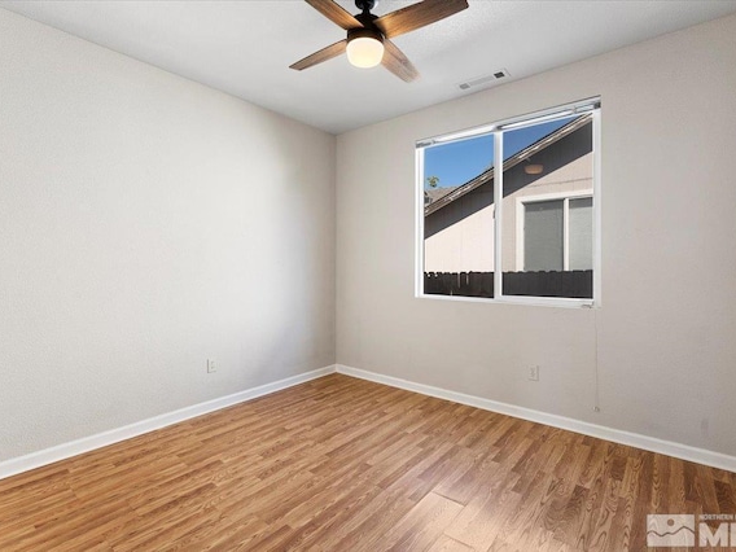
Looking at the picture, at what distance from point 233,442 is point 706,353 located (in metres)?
3.32

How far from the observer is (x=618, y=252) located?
9.59 ft

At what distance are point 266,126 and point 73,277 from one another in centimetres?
223

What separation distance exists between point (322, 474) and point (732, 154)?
3308 millimetres

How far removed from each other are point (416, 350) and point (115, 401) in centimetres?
265

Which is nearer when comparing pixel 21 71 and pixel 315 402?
pixel 21 71

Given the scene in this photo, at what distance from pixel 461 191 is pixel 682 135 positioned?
5.77ft

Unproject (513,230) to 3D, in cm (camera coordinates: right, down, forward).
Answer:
(132, -42, 357)

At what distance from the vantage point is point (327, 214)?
4682 millimetres

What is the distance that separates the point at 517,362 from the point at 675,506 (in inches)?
55.0

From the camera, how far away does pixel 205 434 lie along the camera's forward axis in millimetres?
3039

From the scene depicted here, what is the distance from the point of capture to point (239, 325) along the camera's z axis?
3750 mm

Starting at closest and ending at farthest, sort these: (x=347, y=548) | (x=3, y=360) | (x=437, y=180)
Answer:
(x=347, y=548)
(x=3, y=360)
(x=437, y=180)

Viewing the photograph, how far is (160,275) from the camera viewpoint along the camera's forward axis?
10.4ft

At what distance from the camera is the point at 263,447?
2831 mm

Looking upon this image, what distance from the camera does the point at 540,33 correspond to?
8.89 feet

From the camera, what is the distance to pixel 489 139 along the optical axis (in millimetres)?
3727

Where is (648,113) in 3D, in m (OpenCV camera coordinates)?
(1.99, -1.15, 2.79)

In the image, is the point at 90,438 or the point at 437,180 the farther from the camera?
the point at 437,180

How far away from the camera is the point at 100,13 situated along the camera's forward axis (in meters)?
2.51

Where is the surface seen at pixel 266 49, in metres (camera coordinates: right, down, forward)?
(-0.76, -1.68, 2.92)

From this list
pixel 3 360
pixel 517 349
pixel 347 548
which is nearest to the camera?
pixel 347 548
